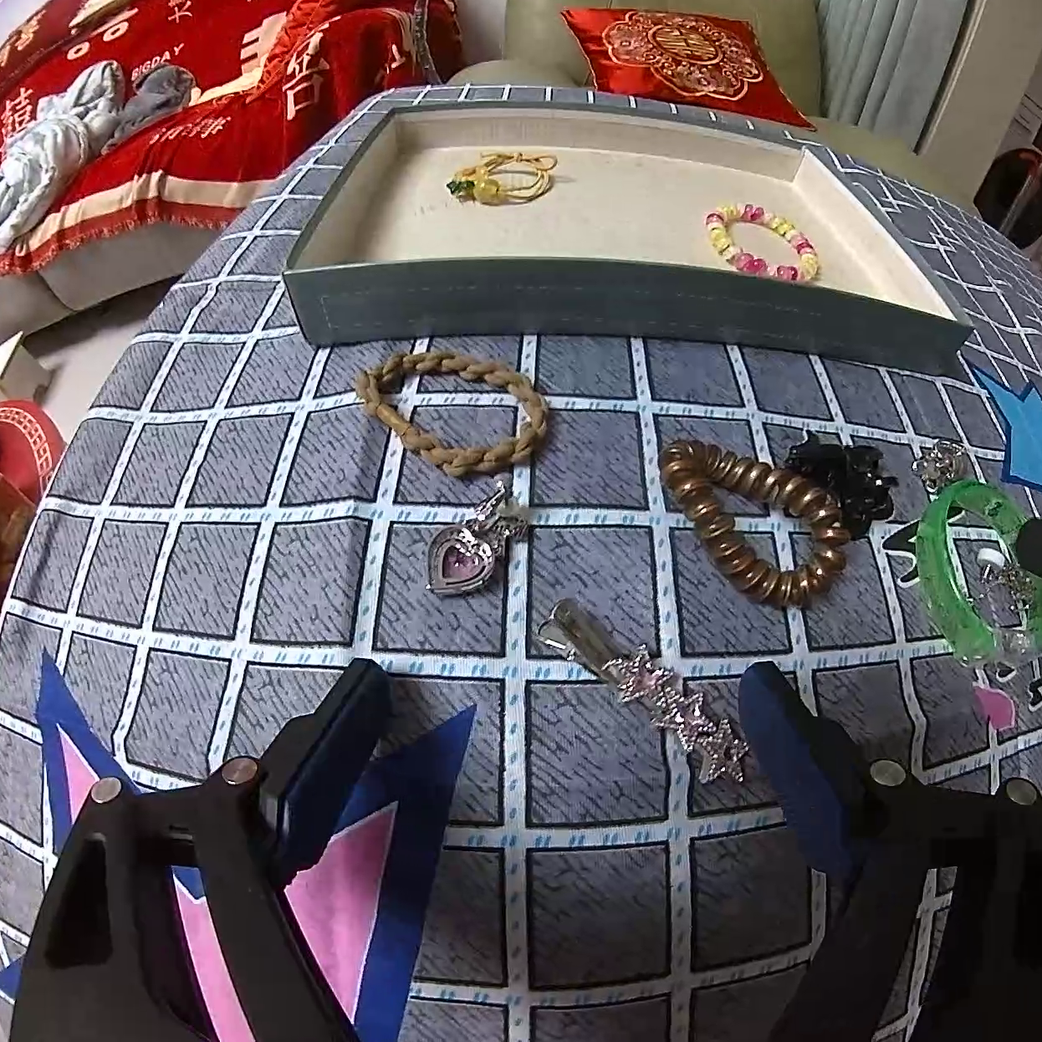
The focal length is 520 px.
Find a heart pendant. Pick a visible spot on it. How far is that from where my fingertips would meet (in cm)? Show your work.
Where the fingertips would meet: pixel (560, 661), depth: about 13.1 cm
Heart pendant: pixel (464, 558), depth: about 13.5 cm
Ahead = object depth - fingertip depth = 13.5 - 13.1 = 0.4 cm
Right of the fingertips: about -2.5 cm
Down from the fingertips: about -2.7 cm
Distance = sqrt(ahead^2 + right^2 + down^2) = sqrt(0.4^2 + (-2.5)^2 + (-2.7)^2) = 3.7 cm
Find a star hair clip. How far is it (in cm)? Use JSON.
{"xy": [652, 692], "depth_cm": 12.2}
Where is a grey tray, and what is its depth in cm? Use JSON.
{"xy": [623, 298], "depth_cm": 16.6}
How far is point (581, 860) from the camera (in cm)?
10.2
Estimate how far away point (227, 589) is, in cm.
12.7
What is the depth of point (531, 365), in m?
0.172
